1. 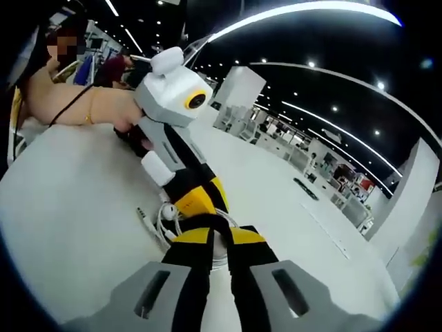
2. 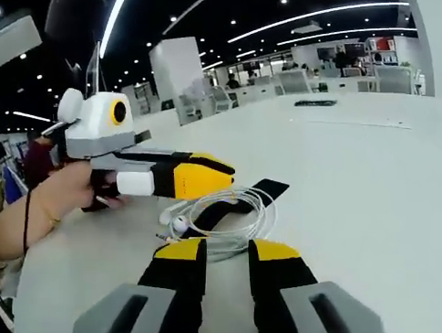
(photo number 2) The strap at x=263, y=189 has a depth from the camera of 0.194 m.
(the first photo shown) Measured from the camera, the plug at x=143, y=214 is 0.116 m away.
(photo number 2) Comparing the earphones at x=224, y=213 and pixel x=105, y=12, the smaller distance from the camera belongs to the earphones at x=224, y=213.
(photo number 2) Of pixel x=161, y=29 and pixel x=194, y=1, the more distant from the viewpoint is pixel x=161, y=29.
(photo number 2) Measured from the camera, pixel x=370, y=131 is 0.256 m away.
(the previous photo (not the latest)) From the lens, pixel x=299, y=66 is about 2.466 m away.
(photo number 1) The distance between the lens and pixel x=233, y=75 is 4.489 m.
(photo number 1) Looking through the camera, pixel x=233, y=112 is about 4.305 m away.
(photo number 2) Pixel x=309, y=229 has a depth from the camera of 0.129 m.
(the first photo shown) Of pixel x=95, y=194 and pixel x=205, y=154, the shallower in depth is pixel x=95, y=194.
